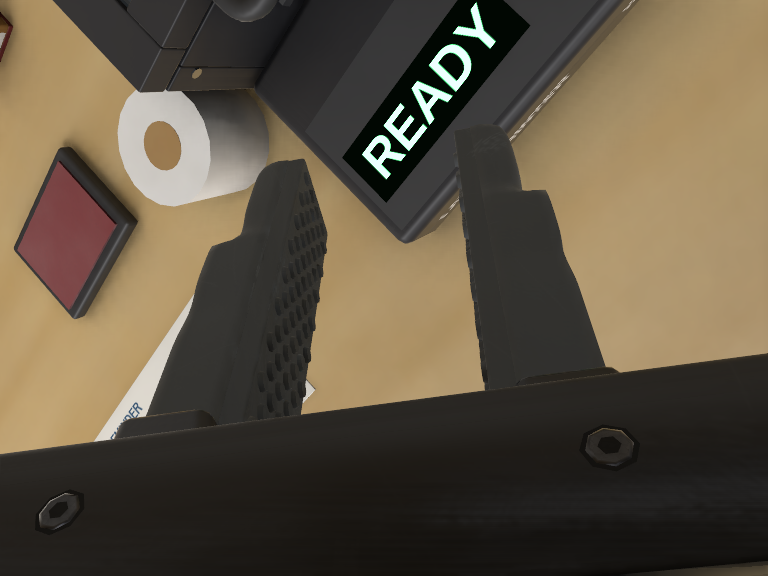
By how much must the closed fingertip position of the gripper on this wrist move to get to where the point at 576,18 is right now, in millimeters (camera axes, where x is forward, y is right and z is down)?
(148, 81, -92)

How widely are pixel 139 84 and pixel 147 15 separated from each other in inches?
1.18

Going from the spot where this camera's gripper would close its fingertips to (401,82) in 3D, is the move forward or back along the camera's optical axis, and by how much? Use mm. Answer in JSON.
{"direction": "forward", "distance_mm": 190}

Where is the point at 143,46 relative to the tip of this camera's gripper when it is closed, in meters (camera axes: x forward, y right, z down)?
(0.158, -0.107, -0.084)

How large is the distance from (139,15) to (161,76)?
1.06 inches

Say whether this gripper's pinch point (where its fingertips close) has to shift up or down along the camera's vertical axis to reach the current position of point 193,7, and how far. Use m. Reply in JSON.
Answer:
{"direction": "up", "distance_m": 0.097}

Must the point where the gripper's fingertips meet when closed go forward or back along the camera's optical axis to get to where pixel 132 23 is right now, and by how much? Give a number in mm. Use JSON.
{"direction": "forward", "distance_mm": 158}

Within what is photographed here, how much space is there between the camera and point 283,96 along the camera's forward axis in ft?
1.229

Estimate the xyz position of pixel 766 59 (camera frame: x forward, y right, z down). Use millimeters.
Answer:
(306, 167, -100)

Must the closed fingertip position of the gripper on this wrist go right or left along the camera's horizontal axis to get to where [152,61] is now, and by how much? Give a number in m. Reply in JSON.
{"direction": "left", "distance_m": 0.103}

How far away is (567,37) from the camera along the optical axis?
11.91 inches

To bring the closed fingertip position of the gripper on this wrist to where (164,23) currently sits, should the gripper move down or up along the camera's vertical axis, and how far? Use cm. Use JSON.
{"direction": "up", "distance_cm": 9.1}

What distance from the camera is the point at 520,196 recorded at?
0.116 metres

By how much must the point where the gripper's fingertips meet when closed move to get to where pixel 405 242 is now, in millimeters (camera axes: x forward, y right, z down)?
(216, 10, -2)

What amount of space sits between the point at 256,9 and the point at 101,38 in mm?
85

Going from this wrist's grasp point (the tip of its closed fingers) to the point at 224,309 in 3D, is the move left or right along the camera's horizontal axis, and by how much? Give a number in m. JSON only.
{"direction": "left", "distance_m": 0.025}

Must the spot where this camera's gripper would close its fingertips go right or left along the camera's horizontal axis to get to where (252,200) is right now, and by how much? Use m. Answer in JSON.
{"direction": "left", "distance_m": 0.026}

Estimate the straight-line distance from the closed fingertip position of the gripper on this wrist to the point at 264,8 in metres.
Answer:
0.168

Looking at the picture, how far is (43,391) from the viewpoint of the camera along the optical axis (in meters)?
0.610

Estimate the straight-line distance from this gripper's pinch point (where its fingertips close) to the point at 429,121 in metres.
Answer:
0.199
